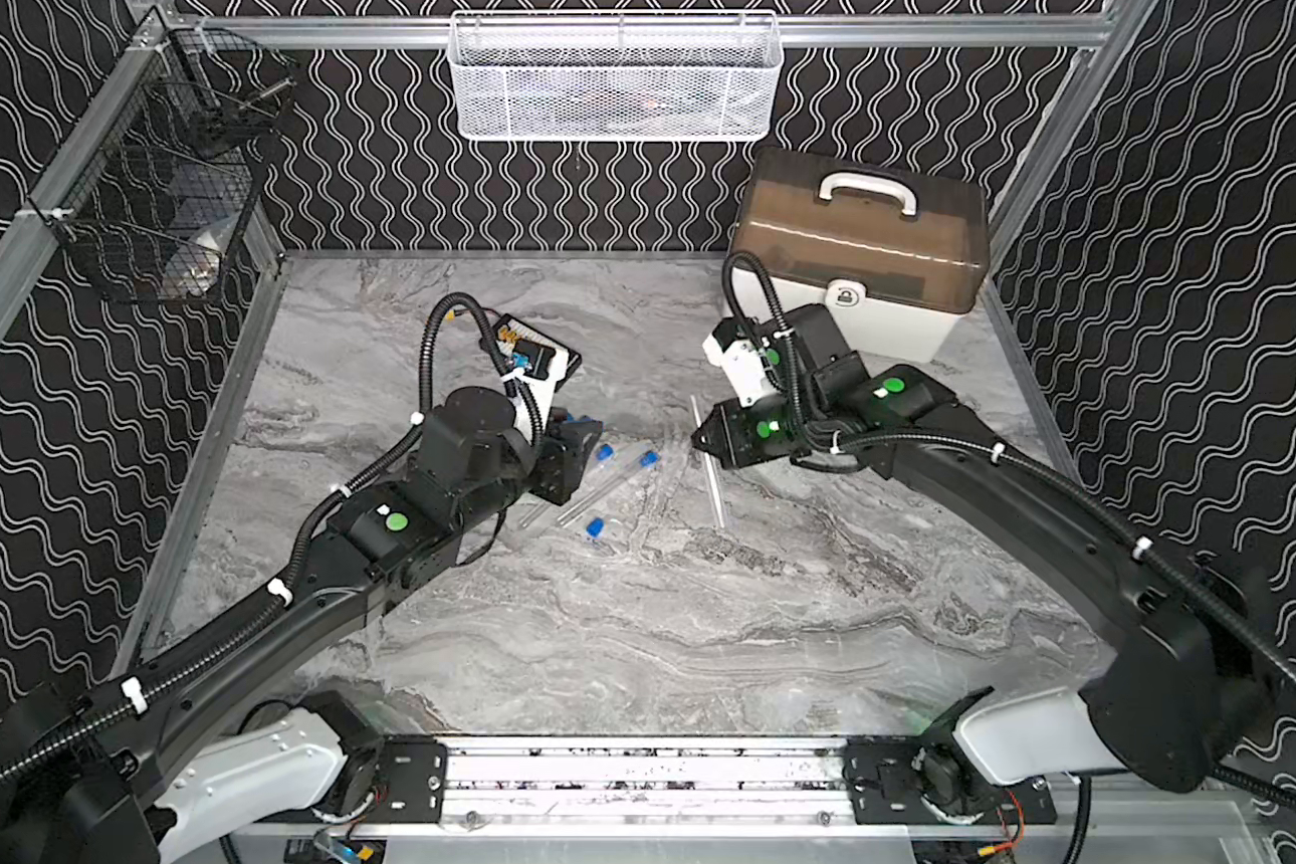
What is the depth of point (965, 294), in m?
0.995
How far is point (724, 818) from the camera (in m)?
0.751
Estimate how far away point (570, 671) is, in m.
0.837
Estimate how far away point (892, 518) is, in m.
0.947
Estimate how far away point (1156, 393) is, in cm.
87.3
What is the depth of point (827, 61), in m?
1.015
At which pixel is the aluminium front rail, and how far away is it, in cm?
(488, 787), 77.2 cm
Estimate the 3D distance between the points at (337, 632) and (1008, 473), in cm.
47.4
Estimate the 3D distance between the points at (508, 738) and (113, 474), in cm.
54.1
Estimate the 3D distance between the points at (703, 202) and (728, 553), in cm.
55.5
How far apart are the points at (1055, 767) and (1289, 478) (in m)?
0.385
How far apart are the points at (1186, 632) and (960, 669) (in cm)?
47.7
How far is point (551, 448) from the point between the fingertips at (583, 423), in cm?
10.8
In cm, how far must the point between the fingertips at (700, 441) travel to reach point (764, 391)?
11.7
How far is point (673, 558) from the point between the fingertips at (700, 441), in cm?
18.1
